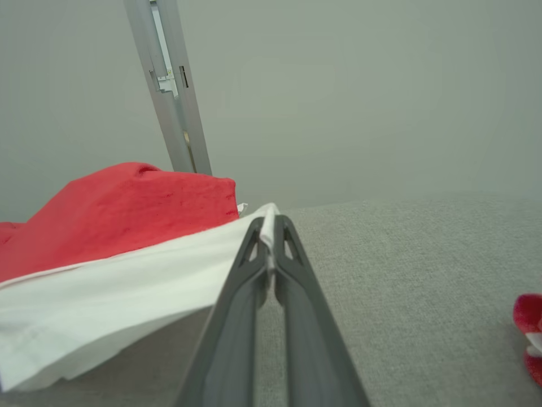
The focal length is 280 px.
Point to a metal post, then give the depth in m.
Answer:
(170, 85), 0.492 m

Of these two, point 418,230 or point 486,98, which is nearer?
point 418,230

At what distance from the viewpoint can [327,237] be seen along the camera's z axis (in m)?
0.268

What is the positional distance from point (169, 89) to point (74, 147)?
8.80 inches

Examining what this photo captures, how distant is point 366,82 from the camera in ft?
1.683

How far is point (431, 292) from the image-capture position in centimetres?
20.1

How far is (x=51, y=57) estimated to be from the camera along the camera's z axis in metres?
0.447

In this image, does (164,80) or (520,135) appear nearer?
(164,80)

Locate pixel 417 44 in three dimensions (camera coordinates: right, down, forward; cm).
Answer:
(25.6, -27.8, 48.8)

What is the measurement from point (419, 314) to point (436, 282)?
0.120ft

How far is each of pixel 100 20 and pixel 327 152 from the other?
1.507ft

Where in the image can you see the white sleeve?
[97,299]

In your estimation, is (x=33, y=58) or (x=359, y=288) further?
(x=33, y=58)

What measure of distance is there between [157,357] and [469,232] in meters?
0.279

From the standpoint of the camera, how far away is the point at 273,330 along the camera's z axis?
181 millimetres

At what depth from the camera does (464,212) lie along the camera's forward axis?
296 mm

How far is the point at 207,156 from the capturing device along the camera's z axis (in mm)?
565

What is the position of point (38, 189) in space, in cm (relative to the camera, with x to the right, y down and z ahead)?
(-48.7, -2.9, 55.7)

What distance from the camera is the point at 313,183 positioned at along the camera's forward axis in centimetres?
61.0
